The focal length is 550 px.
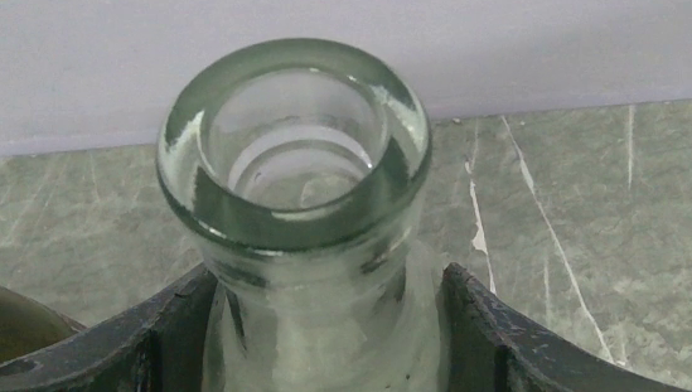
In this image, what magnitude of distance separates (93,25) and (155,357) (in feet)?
0.819

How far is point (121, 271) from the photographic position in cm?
32.6

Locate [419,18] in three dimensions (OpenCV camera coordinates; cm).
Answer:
(4.0, -9.7, 30.0)

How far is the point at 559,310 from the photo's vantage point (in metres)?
0.311

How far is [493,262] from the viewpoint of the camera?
32.4 centimetres

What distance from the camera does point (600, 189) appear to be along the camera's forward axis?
34.4 centimetres

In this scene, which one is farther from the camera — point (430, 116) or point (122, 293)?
point (430, 116)

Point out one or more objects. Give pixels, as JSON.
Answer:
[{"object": "upright clear glass bottle", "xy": [330, 369]}]

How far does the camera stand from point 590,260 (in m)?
0.324

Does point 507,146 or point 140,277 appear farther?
point 507,146

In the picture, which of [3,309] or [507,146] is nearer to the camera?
[3,309]

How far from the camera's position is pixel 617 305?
1.020 feet

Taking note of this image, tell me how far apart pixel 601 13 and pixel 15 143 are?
372 mm

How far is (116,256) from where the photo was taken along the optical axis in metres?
0.331

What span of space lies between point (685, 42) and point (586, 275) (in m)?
0.159

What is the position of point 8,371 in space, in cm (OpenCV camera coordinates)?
(-4.7, 2.4, 7.6)

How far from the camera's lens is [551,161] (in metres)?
0.354
